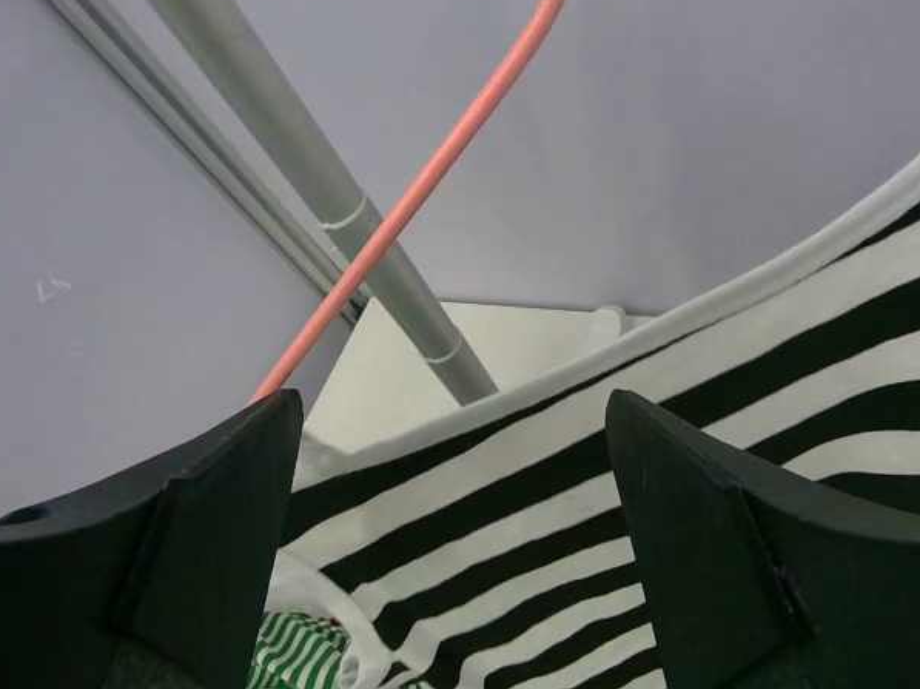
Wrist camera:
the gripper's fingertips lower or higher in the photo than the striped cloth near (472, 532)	higher
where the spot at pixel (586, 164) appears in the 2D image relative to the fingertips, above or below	above
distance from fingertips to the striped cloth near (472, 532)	6.5 centimetres
